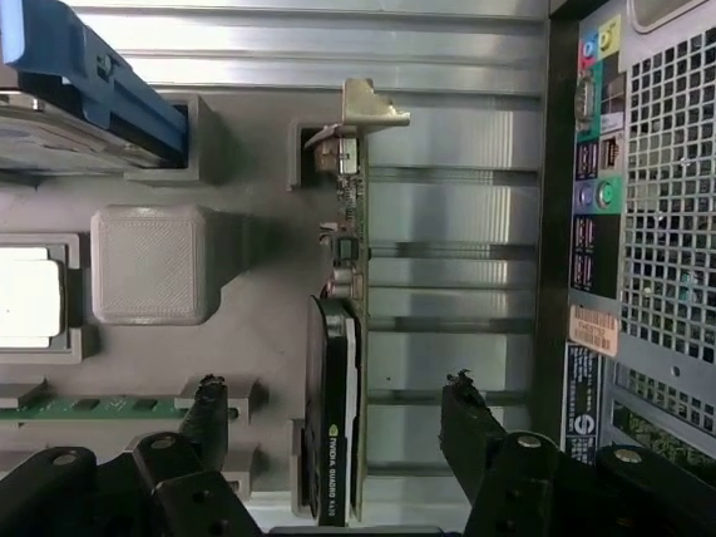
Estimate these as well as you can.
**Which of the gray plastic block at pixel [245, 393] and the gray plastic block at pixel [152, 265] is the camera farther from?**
The gray plastic block at pixel [245, 393]

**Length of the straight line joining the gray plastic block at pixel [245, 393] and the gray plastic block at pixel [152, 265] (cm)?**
14.4 cm

